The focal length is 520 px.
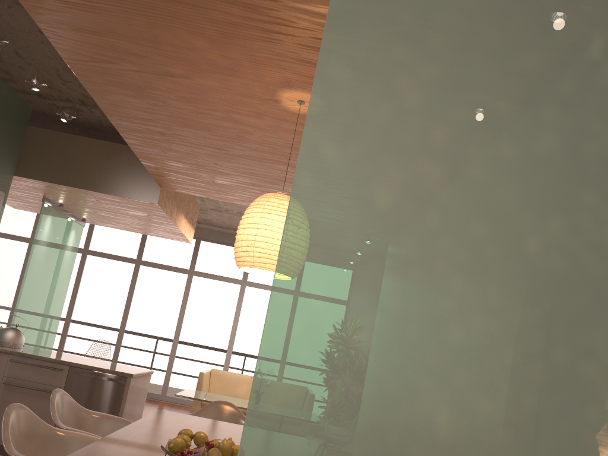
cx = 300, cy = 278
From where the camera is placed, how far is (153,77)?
3.11 m

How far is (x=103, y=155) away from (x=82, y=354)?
522 cm

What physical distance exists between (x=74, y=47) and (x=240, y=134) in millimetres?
1179

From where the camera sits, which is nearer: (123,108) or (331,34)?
(331,34)

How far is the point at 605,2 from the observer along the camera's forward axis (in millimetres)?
206

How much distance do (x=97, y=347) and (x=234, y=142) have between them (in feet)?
23.1

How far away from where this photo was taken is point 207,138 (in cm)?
392

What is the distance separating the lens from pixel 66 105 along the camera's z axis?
5431 millimetres

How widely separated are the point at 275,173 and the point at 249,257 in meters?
1.81

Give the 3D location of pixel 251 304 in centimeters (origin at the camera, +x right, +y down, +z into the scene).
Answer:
(-92, 48, 991)

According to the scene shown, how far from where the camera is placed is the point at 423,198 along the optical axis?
193 millimetres

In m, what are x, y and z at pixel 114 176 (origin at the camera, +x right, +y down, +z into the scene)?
(-1.99, -1.10, 5.62)

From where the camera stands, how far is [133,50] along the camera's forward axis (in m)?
2.84

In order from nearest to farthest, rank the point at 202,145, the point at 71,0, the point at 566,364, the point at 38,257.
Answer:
the point at 566,364, the point at 71,0, the point at 202,145, the point at 38,257

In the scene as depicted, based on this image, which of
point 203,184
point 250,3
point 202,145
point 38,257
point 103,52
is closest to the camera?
point 250,3

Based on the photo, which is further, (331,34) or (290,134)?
(290,134)

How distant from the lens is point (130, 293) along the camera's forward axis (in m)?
9.84

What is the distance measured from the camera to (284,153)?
12.8 ft

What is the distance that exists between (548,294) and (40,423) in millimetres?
2994

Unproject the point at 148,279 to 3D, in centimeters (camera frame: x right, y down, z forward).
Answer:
(-286, 2, 990)

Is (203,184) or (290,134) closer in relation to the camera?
(290,134)

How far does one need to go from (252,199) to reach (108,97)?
2.02 m

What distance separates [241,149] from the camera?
13.2 feet
